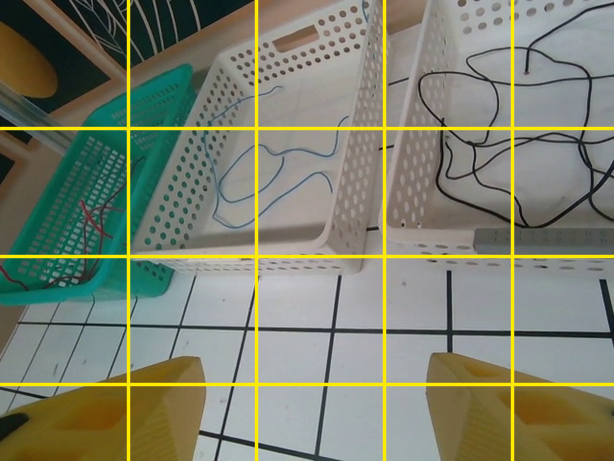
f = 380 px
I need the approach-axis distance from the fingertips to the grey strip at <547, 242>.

4.6 in

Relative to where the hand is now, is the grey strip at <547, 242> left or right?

right

